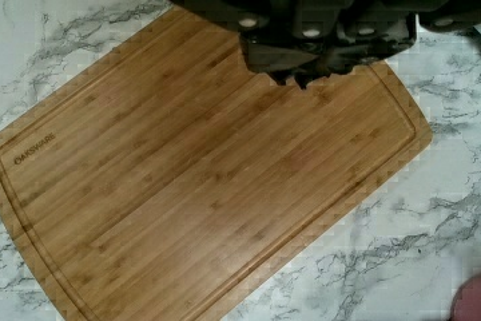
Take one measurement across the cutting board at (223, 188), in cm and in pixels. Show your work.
Physical size ≈ 29.5 cm
Endpoints: (119, 45), (280, 267)
Size in the image = √((280 - 119)² + (267 - 45)²) = 274 px
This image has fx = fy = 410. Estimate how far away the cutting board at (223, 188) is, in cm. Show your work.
Depth = focal length · physical size / size in the image = 410 · 29.5 / 274 = 44.1 cm
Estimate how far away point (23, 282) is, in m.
0.424
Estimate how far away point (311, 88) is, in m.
0.443
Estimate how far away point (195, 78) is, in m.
0.451
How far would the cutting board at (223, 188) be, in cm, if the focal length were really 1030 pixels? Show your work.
Depth = focal length · physical size / size in the image = 1030 · 29.5 / 274 = 110.9 cm
